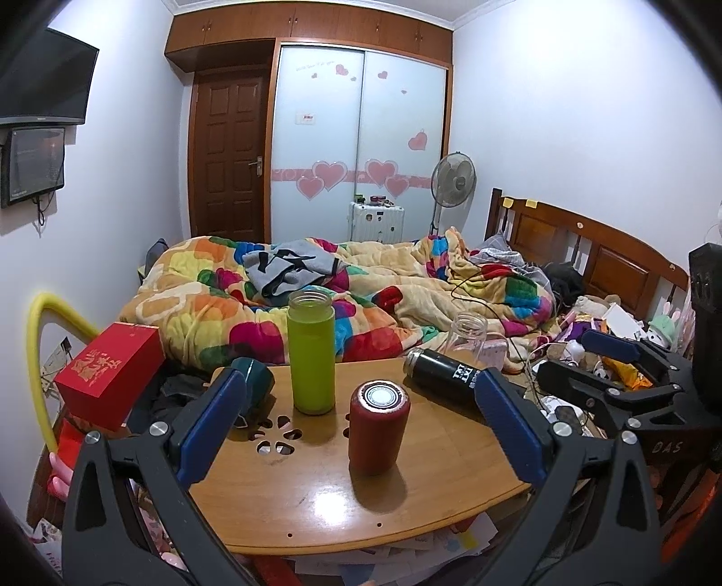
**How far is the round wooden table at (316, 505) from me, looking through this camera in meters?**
0.247

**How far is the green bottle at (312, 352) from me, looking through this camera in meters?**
0.340

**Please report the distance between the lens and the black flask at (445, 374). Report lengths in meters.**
0.413

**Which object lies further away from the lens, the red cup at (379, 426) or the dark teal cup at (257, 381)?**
dark teal cup

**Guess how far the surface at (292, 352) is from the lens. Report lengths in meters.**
0.348

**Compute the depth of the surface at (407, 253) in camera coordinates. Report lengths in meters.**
1.258

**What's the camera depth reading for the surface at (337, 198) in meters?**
2.243

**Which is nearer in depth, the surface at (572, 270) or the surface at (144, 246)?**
surface at (572, 270)

